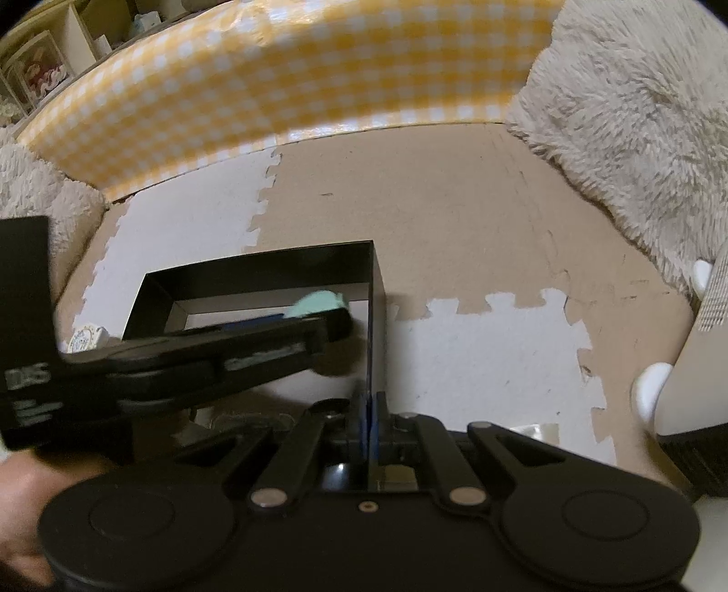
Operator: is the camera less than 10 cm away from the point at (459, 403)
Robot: No
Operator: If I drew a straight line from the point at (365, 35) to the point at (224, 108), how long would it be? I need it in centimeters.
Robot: 20.5 cm
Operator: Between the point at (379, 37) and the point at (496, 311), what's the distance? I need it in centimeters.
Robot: 31.7 cm
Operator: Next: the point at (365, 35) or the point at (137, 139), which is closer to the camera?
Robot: The point at (365, 35)
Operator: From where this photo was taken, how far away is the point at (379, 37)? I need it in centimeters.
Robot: 27.9 cm
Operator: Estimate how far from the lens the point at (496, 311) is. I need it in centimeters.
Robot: 25.0 cm
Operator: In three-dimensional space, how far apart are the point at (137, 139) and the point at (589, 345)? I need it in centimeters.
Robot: 61.1 cm
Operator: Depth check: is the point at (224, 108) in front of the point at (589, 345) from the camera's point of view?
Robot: No
